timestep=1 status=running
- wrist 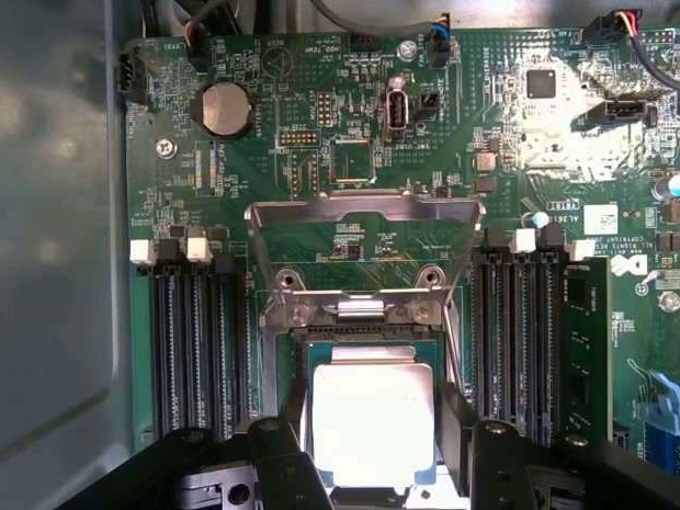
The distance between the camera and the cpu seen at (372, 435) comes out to 135 mm.
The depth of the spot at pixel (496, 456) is 89 mm.
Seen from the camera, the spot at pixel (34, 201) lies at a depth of 122 mm.
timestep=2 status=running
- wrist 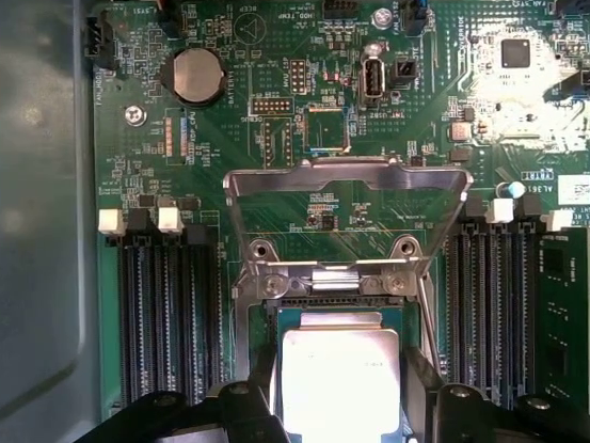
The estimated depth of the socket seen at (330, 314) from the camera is 150 mm.
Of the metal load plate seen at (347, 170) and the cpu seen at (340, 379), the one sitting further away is the cpu.
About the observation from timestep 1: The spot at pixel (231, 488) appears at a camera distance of 92 mm.
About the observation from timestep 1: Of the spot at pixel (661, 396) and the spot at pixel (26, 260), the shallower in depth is the spot at pixel (26, 260).
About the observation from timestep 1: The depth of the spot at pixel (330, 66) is 168 mm.
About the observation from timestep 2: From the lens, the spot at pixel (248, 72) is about 162 mm away.
